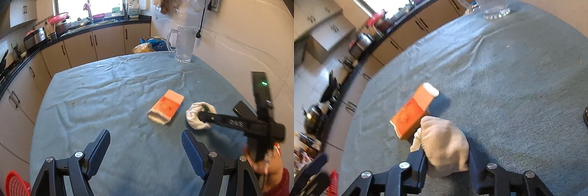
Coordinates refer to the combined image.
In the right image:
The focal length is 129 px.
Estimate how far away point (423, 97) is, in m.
0.182
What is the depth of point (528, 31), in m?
0.169
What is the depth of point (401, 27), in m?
1.115
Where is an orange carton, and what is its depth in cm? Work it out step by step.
Pixel: (412, 113)
Endpoints: (396, 133), (434, 87)
Size in the image = √((434 - 396)² + (133 - 87)²) = 60 px
True size ≈ 8.9 cm
Distance from the camera = focal length × true size / size in the image = 129 × 8.9 / 60 = 19.1 cm
